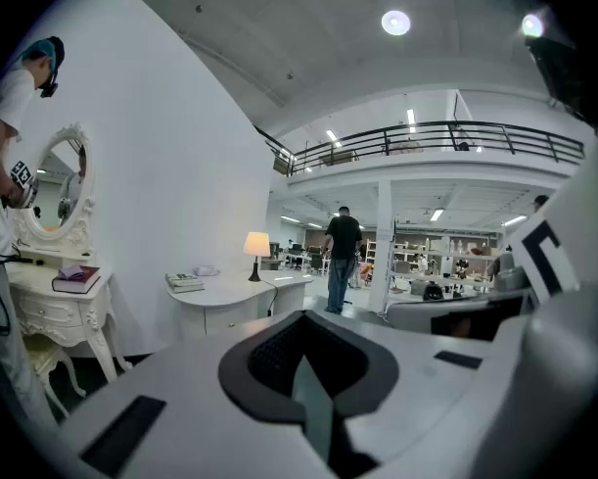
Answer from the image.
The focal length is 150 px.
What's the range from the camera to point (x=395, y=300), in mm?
approximately 2255 millimetres
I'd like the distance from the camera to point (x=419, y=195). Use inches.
approximately 101.4 inches
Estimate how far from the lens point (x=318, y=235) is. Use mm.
approximately 5443 millimetres
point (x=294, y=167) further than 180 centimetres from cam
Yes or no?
yes
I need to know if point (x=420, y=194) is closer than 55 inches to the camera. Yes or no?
no
